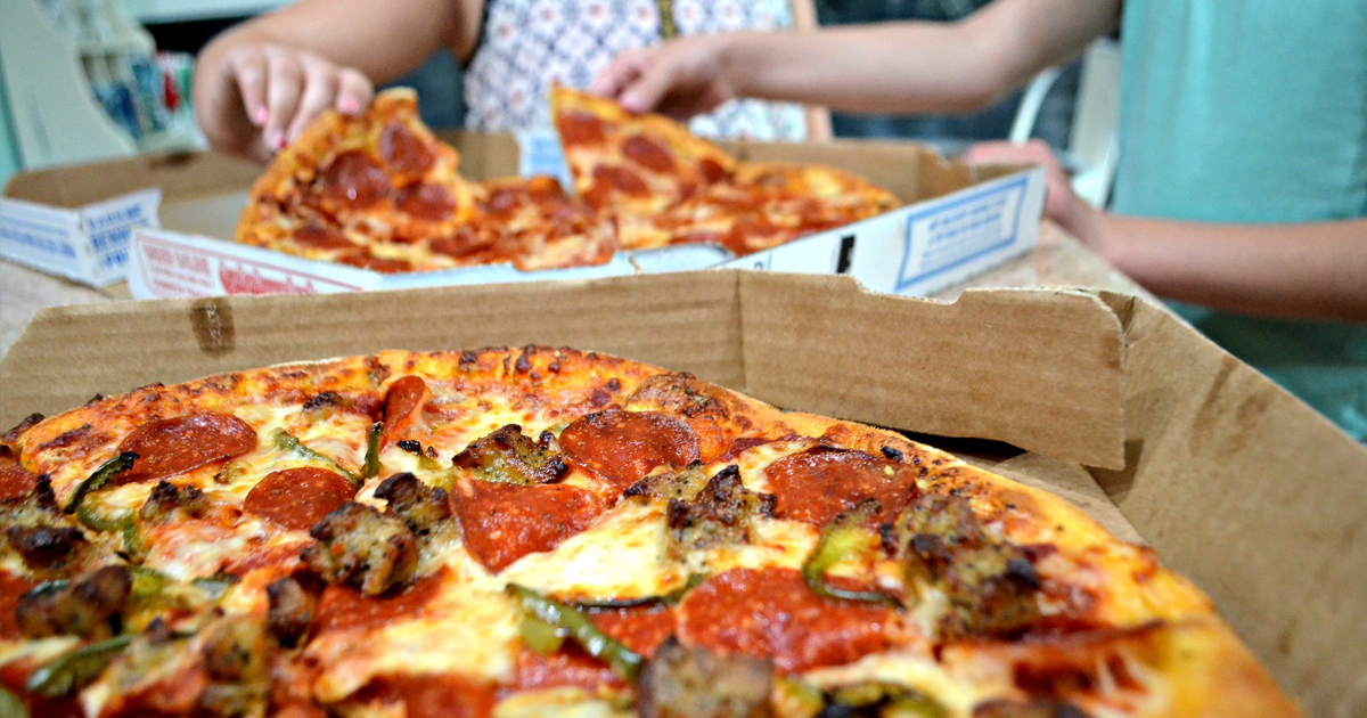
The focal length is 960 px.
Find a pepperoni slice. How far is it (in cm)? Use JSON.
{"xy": [779, 620], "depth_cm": 18.9}
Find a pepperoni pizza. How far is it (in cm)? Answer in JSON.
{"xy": [532, 219], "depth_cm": 42.9}
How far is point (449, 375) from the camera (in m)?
0.26
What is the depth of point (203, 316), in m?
0.27
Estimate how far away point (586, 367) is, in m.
0.26
